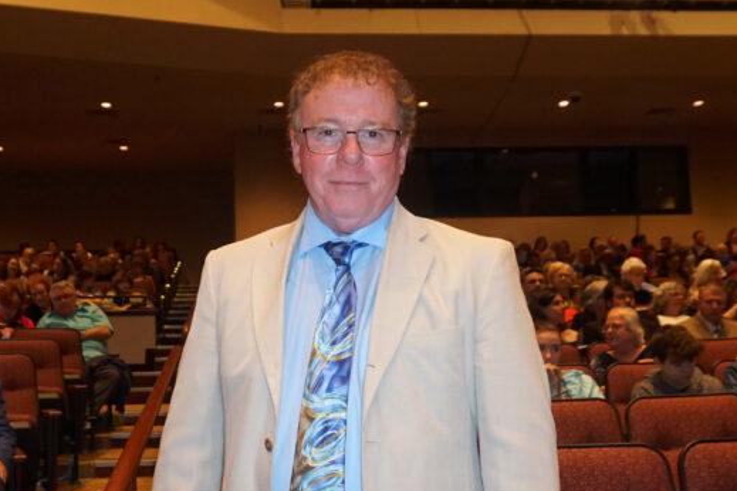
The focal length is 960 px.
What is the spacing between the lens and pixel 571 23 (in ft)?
32.7

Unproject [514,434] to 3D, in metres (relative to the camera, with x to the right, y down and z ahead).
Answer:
(0.22, 0.28, 1.42)

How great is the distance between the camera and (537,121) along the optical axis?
570 inches

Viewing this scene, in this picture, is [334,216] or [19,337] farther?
[19,337]

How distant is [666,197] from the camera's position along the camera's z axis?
15.4m

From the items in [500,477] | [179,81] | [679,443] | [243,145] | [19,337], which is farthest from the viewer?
[243,145]

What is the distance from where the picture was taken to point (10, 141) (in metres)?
15.4

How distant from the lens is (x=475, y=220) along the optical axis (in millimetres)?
15039

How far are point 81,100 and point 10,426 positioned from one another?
8307 millimetres

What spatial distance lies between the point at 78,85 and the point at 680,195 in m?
9.48

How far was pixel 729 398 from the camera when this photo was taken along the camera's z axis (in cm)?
384

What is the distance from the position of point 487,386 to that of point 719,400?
271 centimetres

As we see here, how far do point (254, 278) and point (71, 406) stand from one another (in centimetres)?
457

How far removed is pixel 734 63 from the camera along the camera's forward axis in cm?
1097

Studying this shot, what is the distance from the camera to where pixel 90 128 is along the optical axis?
14282 mm

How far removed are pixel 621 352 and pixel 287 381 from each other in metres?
4.08

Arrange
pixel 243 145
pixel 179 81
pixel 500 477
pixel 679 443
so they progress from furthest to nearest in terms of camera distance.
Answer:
pixel 243 145, pixel 179 81, pixel 679 443, pixel 500 477

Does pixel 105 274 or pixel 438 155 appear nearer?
pixel 105 274

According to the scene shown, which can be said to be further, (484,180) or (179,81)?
(484,180)

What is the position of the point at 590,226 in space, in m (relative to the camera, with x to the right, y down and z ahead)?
(3.48, -0.30, 15.20)

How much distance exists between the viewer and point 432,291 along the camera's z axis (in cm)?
150

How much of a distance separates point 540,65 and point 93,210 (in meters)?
12.2

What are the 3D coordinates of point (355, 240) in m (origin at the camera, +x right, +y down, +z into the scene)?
(-0.02, -0.01, 1.58)
